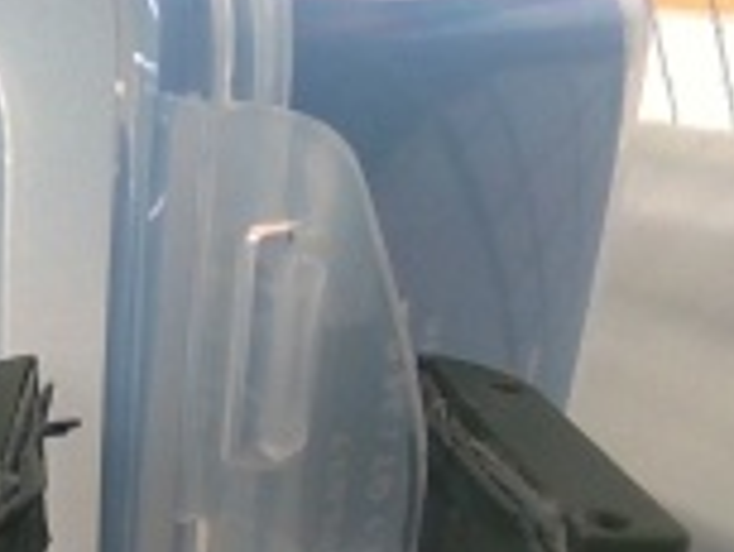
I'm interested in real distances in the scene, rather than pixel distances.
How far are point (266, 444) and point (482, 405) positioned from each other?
0.019 m

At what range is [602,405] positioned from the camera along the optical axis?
35.3 centimetres

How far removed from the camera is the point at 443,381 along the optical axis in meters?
0.100

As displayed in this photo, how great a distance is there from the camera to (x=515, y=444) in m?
0.088

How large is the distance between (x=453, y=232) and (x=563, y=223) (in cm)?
2.4

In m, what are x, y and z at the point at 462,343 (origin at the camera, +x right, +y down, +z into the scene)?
(0.011, 0.008, 0.128)

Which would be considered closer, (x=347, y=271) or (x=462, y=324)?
(x=347, y=271)

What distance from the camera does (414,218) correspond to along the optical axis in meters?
0.108

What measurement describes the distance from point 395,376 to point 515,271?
3.3cm

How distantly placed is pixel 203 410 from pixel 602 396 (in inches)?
11.09

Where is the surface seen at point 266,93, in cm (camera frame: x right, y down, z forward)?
(-0.8, -1.5, 8.8)

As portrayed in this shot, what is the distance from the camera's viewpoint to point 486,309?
12.8 centimetres

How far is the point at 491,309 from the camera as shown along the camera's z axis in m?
0.130

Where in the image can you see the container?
(83, 98)

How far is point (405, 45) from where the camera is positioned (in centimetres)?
10.1

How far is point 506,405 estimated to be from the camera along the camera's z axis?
0.096 metres

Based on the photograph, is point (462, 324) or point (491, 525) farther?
point (462, 324)
